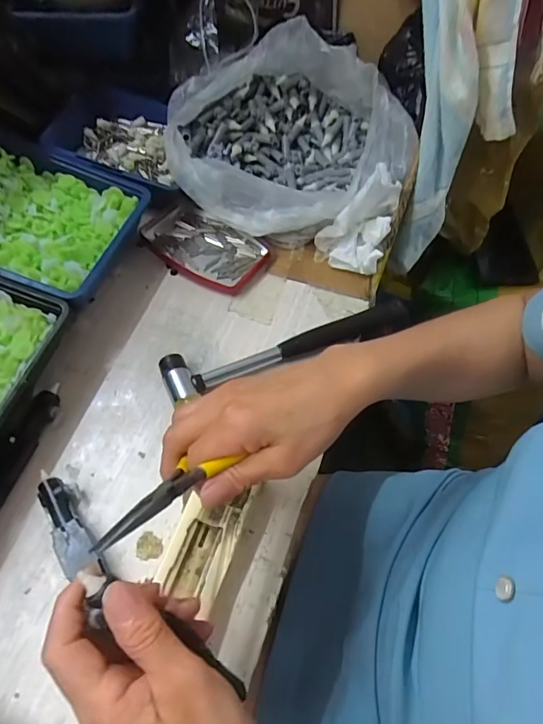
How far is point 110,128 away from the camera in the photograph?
53.7cm

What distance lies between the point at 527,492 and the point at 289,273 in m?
0.311

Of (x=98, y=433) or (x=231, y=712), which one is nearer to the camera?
(x=231, y=712)

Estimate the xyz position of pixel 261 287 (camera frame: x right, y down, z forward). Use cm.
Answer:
(-0.9, -7.4, 46.7)

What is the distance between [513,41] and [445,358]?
0.865 ft

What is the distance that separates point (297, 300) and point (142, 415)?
18.3 cm

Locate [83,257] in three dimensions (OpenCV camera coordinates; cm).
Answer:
(-16.9, -9.4, 43.0)

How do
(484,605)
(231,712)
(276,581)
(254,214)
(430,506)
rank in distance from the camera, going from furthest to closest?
(254,214), (430,506), (276,581), (484,605), (231,712)

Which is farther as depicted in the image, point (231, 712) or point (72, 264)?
point (72, 264)

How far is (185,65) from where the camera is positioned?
0.510 meters

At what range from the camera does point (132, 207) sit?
456 mm

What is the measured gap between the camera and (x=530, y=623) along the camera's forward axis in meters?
0.212

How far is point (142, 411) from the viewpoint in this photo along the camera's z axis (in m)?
0.397

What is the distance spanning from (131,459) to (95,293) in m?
0.173

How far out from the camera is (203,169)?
0.465m

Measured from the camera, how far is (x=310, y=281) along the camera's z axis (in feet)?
1.585

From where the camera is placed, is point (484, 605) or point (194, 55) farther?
point (194, 55)

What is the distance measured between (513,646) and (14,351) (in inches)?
14.69

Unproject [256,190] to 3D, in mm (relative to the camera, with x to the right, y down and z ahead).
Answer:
(-14, -165, 458)

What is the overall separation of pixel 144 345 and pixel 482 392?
0.960 feet

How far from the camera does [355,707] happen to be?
0.375 m

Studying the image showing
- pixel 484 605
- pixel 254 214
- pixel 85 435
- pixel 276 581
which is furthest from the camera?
pixel 254 214

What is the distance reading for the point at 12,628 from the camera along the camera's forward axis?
1.036ft
